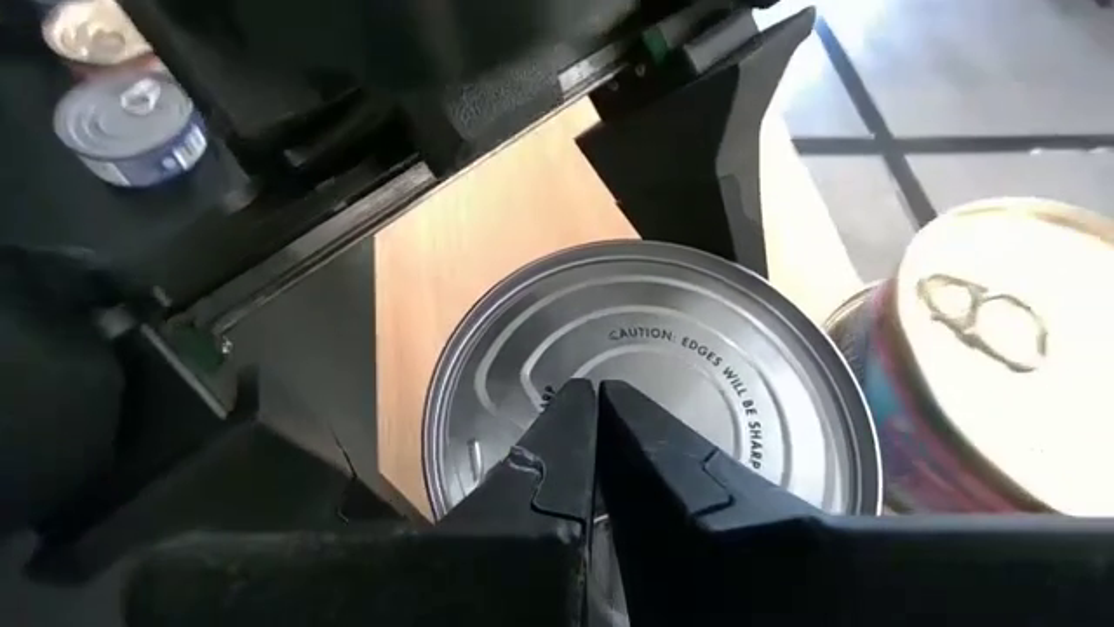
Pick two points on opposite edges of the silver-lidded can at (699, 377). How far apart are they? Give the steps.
Real span ≈ 8.6 cm
Endpoints: (433, 379), (851, 377)
Span in pixels = sqrt((851 - 433)^2 + (379 - 377)^2) = 418 px
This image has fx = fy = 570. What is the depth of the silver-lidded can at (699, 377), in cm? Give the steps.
Depth = focal length * real span / span in pixels = 570 * 8.6 / 418 = 11.7 cm
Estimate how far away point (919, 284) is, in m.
0.131
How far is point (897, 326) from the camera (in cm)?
12.8
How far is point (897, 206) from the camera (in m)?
1.627
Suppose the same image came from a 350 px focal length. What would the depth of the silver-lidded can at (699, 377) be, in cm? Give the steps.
Depth = focal length * real span / span in pixels = 350 * 8.6 / 418 = 7.2 cm
